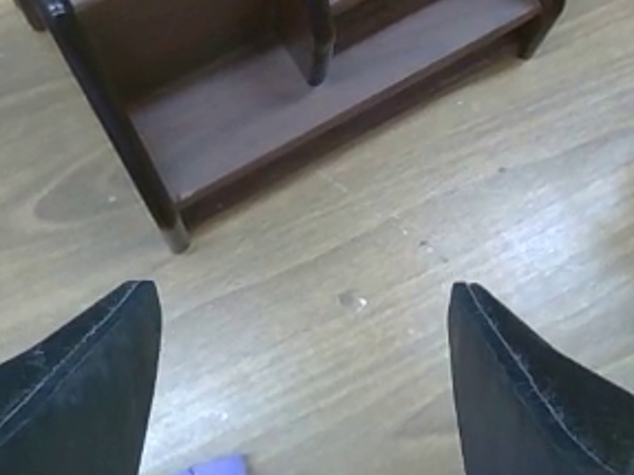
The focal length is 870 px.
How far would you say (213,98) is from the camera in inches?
13.04

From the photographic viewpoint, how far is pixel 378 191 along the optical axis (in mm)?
373

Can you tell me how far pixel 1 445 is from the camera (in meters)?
0.08

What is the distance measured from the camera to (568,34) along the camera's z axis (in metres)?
0.40

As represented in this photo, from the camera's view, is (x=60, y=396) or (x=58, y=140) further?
(x=58, y=140)

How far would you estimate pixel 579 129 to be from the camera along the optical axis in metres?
0.38

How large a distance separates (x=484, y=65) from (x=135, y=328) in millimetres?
291

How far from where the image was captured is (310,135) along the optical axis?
0.33 m

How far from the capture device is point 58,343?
0.12 meters

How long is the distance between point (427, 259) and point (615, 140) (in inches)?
4.05

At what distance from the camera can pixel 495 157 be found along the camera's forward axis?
378 mm

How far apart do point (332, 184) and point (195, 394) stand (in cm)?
10.4

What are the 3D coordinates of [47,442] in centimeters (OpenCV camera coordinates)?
(-2.9, 2.2, 9.6)

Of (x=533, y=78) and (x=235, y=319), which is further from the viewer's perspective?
(x=533, y=78)

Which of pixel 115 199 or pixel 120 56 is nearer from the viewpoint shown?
pixel 120 56

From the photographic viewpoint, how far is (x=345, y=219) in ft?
1.21

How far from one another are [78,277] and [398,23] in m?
0.17

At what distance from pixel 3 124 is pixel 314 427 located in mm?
185

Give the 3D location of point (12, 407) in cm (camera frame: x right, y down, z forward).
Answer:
(-3.2, 1.8, 9.3)

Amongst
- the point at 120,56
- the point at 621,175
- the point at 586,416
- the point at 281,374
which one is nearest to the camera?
the point at 586,416

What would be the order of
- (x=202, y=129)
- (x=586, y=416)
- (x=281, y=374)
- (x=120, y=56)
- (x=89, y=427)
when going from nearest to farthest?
1. (x=586, y=416)
2. (x=89, y=427)
3. (x=120, y=56)
4. (x=202, y=129)
5. (x=281, y=374)

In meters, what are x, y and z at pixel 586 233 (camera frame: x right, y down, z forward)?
(0.116, -0.002, 0.371)

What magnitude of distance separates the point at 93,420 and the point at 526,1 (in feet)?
0.95
